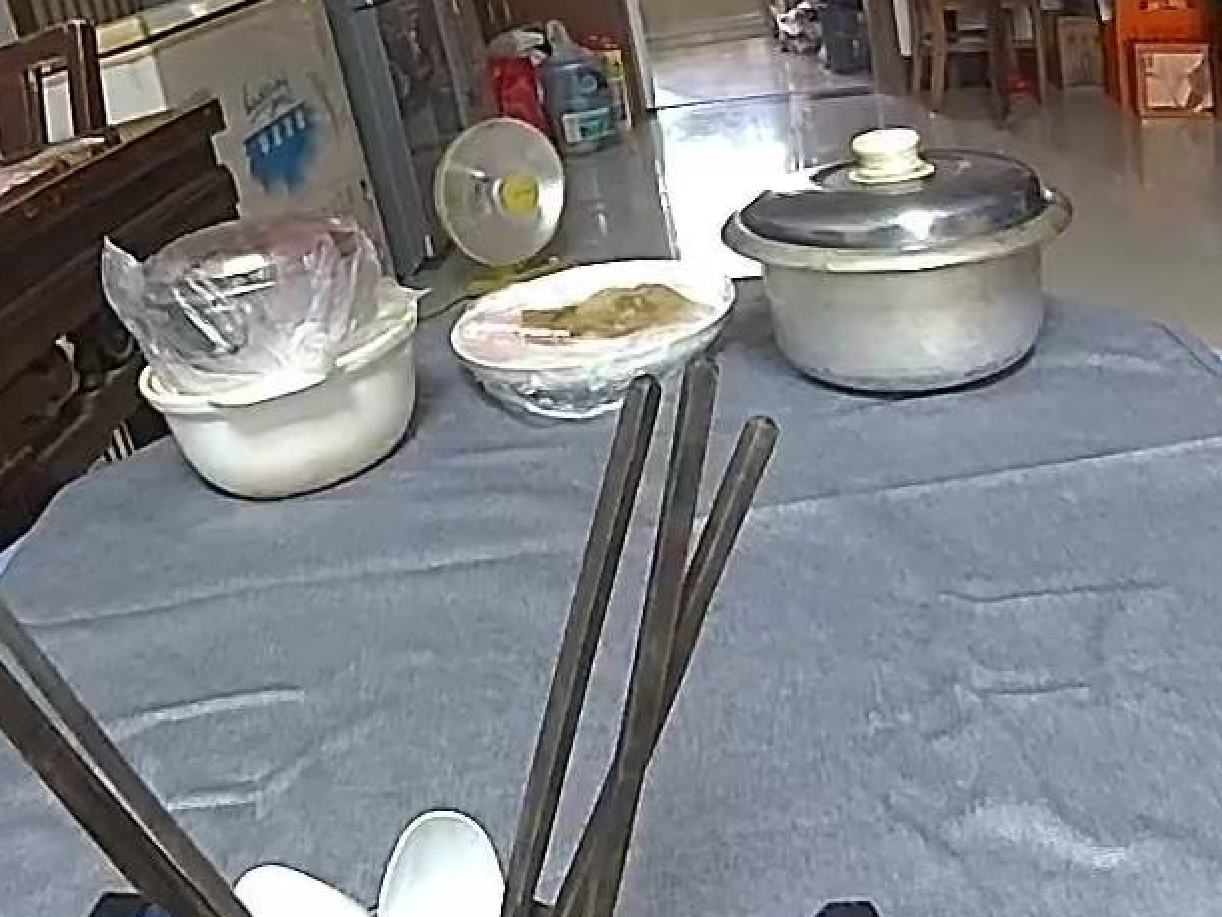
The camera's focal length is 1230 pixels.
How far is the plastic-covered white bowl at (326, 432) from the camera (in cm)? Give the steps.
Actual size ≈ 15.1 cm
Edge pixels: (180, 444), (415, 372)
Apparent size = √((415 − 180)² + (444 − 372)²) = 246 px
Depth = focal length × actual size / apparent size = 1230 × 15.1 / 246 = 75.5 cm
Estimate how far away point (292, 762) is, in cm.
51.8
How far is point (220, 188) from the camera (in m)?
1.167
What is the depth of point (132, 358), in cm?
101.7
